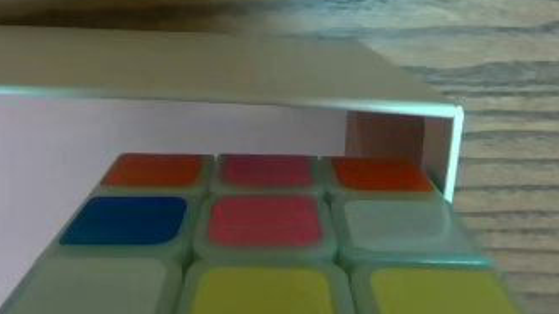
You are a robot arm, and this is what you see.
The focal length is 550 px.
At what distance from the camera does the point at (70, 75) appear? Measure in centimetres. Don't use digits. Ten centimetres
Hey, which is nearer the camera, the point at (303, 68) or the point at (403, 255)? The point at (403, 255)
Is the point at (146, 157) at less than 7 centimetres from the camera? Nope
